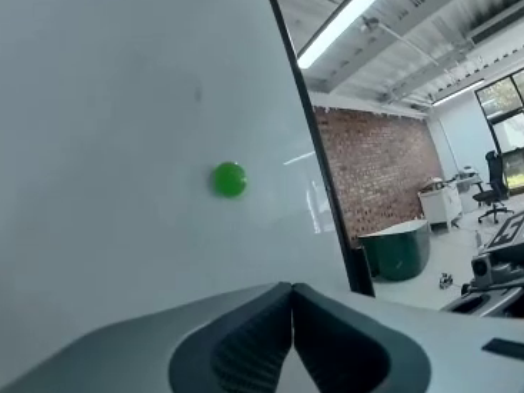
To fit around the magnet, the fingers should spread 0.036 meters.
